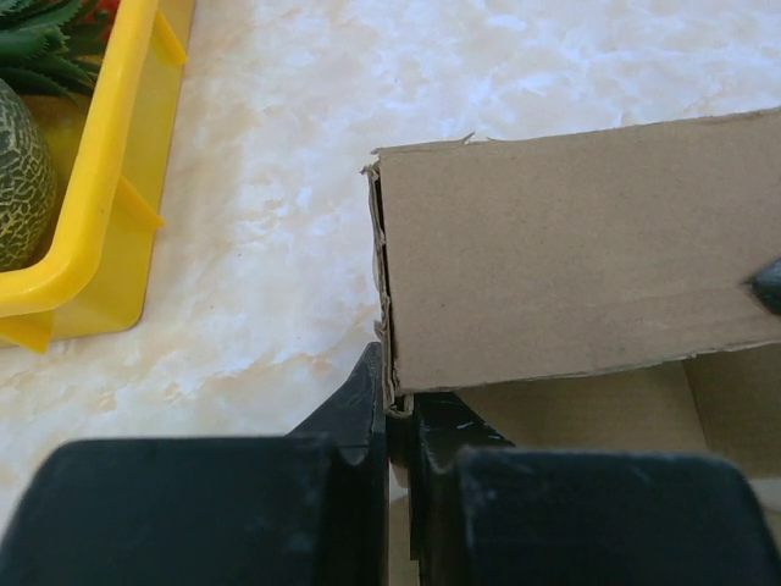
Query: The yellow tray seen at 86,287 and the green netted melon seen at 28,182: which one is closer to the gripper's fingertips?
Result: yellow tray
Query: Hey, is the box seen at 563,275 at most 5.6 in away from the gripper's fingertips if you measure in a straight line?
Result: Yep.
